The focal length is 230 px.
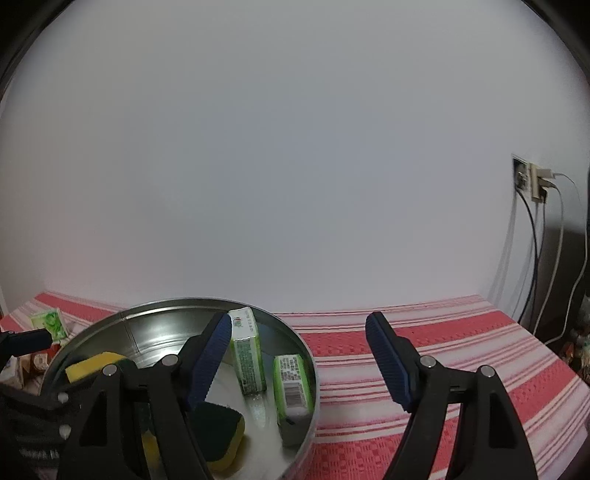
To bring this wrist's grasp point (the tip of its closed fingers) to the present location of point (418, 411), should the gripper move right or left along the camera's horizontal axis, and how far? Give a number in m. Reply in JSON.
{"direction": "right", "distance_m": 0.036}

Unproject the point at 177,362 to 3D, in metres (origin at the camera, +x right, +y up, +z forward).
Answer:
(-0.045, -0.043, 0.070)

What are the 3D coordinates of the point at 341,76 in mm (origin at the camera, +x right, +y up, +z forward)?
(67, 255, 258)

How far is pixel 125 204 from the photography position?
316 millimetres

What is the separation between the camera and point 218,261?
348 mm

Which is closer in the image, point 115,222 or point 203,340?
point 203,340

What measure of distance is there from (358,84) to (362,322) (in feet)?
1.23

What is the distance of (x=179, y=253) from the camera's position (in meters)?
0.34

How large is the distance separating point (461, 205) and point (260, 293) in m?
0.39

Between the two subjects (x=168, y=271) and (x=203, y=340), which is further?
(x=168, y=271)

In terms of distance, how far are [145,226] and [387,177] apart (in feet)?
1.33

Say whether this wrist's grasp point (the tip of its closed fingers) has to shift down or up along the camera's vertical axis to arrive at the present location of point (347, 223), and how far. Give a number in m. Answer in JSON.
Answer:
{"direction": "up", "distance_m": 0.076}

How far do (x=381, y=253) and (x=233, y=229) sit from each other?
0.770 feet

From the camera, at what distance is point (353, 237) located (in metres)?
0.34

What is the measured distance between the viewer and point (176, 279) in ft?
1.18

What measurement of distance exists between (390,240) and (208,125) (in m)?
0.33

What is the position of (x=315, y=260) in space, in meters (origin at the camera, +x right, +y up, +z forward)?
(0.031, -0.016, 0.349)

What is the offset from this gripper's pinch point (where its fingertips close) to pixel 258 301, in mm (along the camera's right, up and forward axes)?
(-64, -51, 245)

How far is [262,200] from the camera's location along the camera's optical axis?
0.32 metres

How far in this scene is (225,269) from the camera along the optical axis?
353 millimetres

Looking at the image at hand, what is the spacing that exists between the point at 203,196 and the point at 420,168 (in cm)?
34.0

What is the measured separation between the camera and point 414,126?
0.28 metres

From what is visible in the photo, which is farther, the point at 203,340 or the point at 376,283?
the point at 376,283

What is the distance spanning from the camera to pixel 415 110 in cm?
27.1

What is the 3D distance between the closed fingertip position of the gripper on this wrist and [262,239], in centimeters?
22.0
